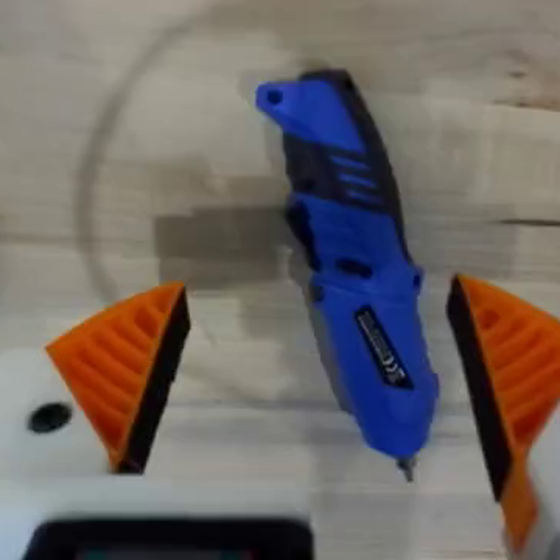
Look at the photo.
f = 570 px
Prompt: How wide is the screwdriver at pixel (352, 311) from the gripper's point of view? (in cm)
Response: 5.2 cm

